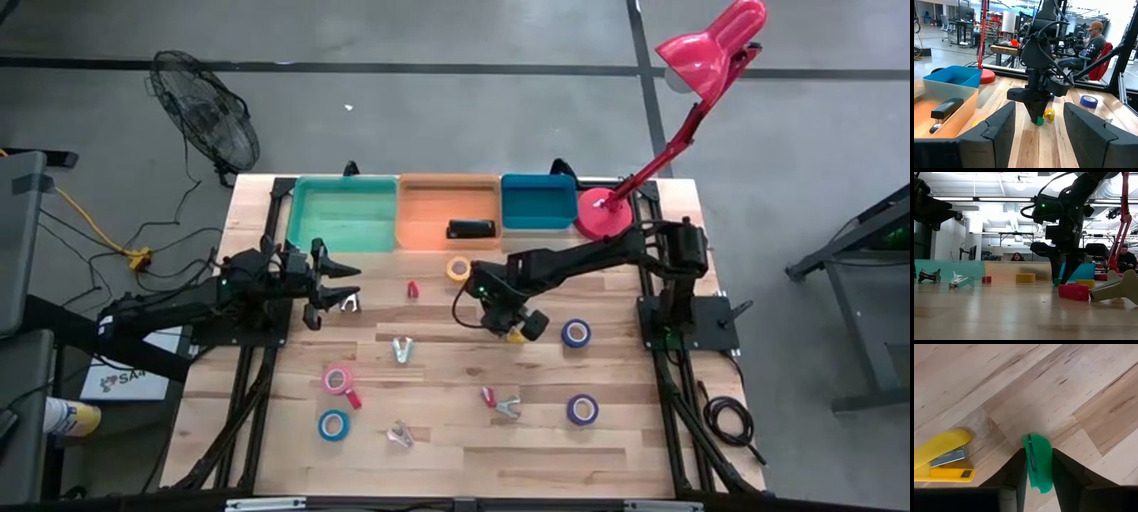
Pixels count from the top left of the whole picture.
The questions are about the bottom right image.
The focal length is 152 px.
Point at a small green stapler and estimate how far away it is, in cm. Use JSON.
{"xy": [1037, 461], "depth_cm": 9.4}
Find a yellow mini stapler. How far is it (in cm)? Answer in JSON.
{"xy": [937, 458], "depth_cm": 8.8}
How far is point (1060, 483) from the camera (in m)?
0.083
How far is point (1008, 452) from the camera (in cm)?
10.7
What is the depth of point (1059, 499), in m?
0.086
